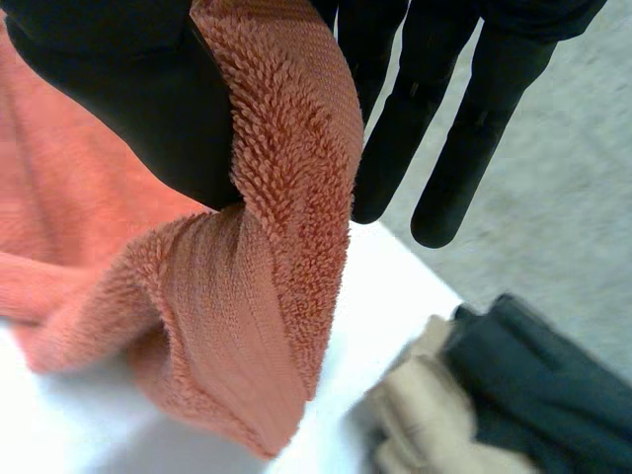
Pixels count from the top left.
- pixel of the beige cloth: (425, 416)
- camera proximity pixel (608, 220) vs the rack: rack not visible
